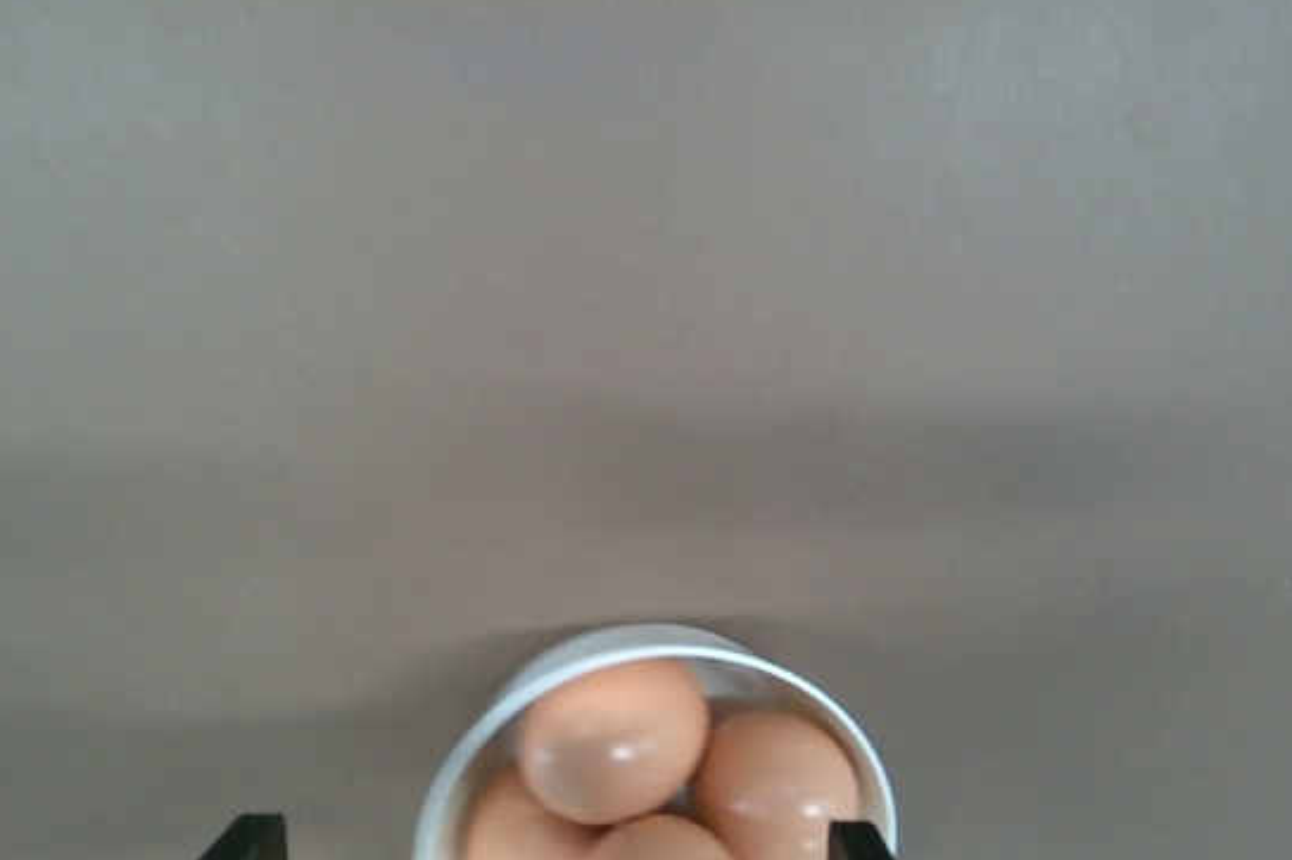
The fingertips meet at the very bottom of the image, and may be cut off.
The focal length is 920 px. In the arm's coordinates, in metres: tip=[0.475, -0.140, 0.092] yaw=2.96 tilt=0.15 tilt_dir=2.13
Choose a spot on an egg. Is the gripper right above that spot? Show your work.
Egg: pixel (611, 744)
Going straight down, the gripper lands at: (555, 722)
Gap right in the image ≈ 0.013 m
Gap up in the image ≈ -0.006 m
Image right, in the arm's axes = (cos(yaw), sin(yaw)) = (cos(2.96), sin(2.96)) = (-0.984, 0.181)
Image up, in the arm's axes = (-sin(yaw), cos(yaw)) = (-0.181, -0.984)
Move = gap right × image right + gap up × image up = 0.013 × (-0.984, 0.181) + (-0.006) × (-0.181, -0.984) = (-0.012, 0.008) m
Target = tip + move = (0.475, -0.140) + (-0.012, 0.008) = (0.463, -0.132) m
Length of the move = √((-0.012)² + 0.008²) = 0.014 m
Lined up (within 0.02 m)? 0.014 < 0.02, so yes
